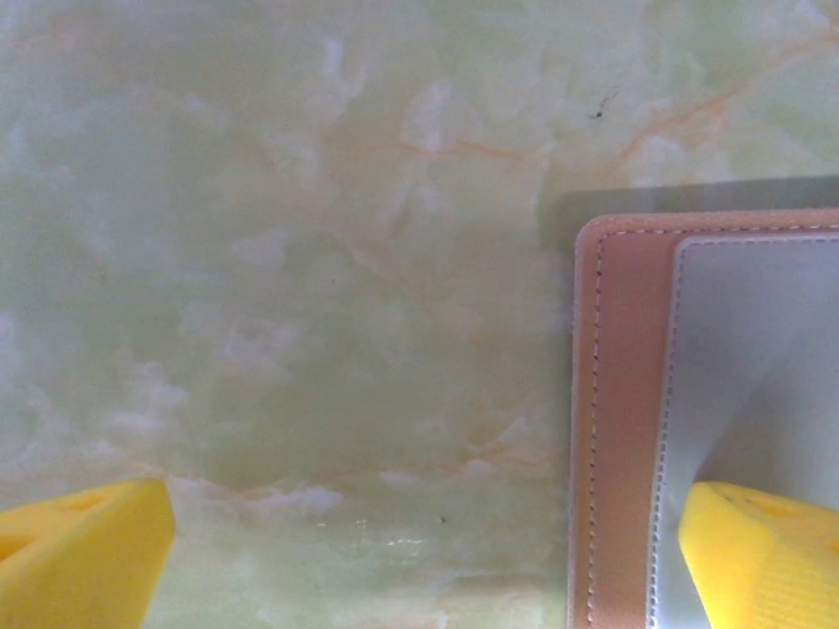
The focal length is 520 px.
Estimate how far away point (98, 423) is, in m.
0.100
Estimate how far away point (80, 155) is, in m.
0.093
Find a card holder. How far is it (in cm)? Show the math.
Location: (643, 265)
Edges: (573, 419), (829, 419)
Span in the image = 829 - 573 = 256 px
Physical span: about 4.3 cm
Distance from the camera = focal length * physical span / span in the image = 520 * 4.3 / 256 = 8.7 cm
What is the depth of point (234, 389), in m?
0.098
